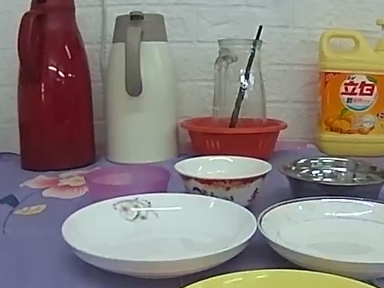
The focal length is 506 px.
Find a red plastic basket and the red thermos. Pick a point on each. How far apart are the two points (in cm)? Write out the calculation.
Red plastic basket: at (232, 135), depth ≈ 80.1 cm
Red thermos: at (52, 84), depth ≈ 78.3 cm
Gap in the image plane ≈ 30.8 cm
Depth gap = 80.1 − 78.3 = 1.8 cm
Total distance = √(gap in the image plane² + depth gap²) = √(30.8² + 1.8²) = 30.9 cm
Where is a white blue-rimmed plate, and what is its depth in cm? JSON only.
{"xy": [350, 237], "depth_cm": 48.7}
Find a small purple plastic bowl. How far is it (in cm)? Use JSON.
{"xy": [129, 182], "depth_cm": 58.7}
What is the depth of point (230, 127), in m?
0.85
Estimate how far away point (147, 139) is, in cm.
82.6
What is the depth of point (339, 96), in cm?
88.3
